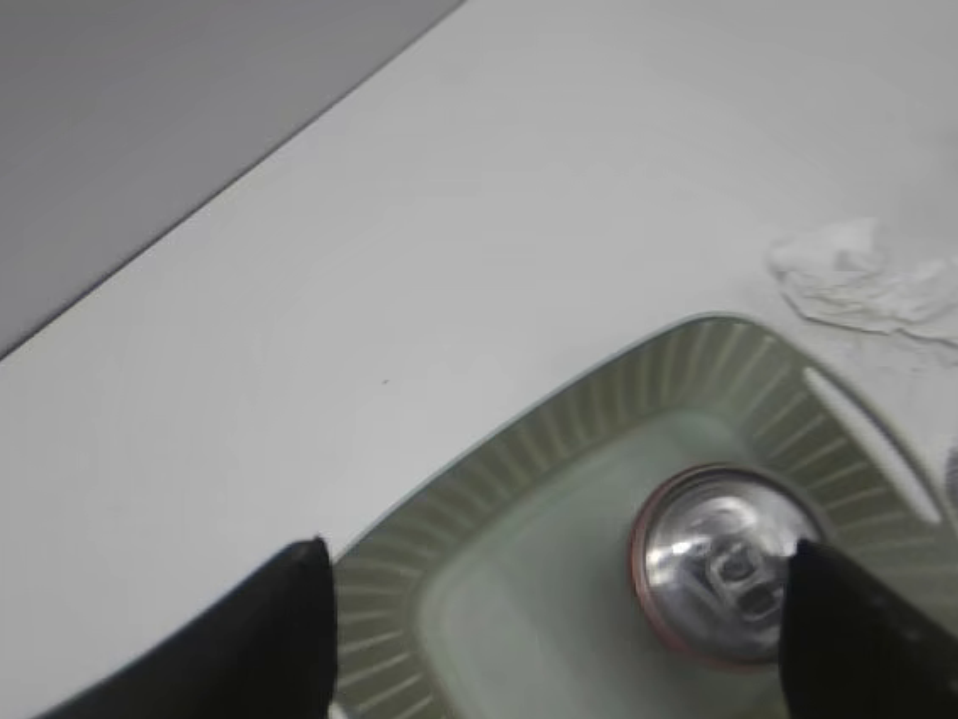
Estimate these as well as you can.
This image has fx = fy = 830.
Query: How far left or right should I steer the arm to line up with the cola at pixel (726, 565)? Report lengths in centimeters.
Result: Right by 6.0 centimeters
Query: Give the depth of the basket at pixel (553, 492) relative to the camera. Report lengths in centimeters.
Result: Around 36.3 centimeters
